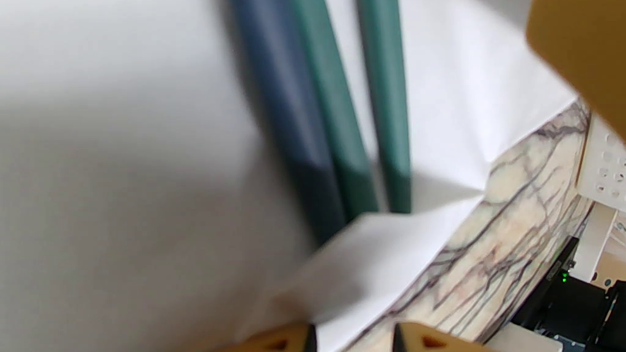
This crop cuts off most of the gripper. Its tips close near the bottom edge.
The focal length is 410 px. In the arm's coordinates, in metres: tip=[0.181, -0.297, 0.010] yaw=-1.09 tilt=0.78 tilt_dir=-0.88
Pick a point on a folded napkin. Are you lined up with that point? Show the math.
Folded napkin: pixel (122, 78)
Spot straight below the gripper: (329, 320)
Offset right in the image ~ -0.036 m
Offset up in the image ~ 0.064 m
Image right, in the arm's axes = (cos(yaw), sin(yaw)) = (cos(-1.09), sin(-1.09)) = (0.462, -0.887)
Image up, in the arm's axes = (-sin(yaw), cos(yaw)) = (0.887, 0.462)
Move = offset right * image right + offset up * image up = -0.036 * (0.462, -0.887) + 0.064 * (0.887, 0.462) = (0.040, 0.061) m
New position = tip + move = (0.181, -0.297) + (0.040, 0.061) = (0.221, -0.236) m
Distance to move = sqrt(0.040**2 + 0.061**2) = 0.073 m
Lined up (within 0.02 m)? 0.073 >= 0.02, so no
